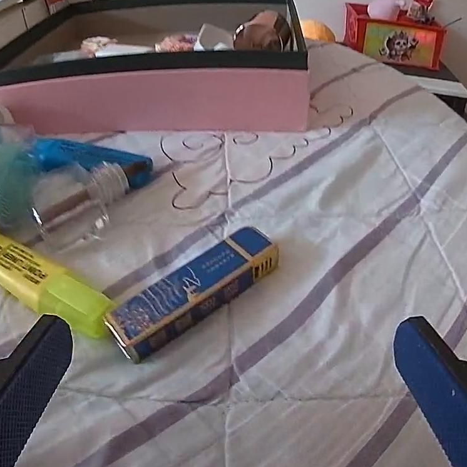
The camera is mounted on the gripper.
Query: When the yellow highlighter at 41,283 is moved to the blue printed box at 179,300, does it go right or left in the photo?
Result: right
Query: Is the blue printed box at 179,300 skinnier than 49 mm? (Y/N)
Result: Y
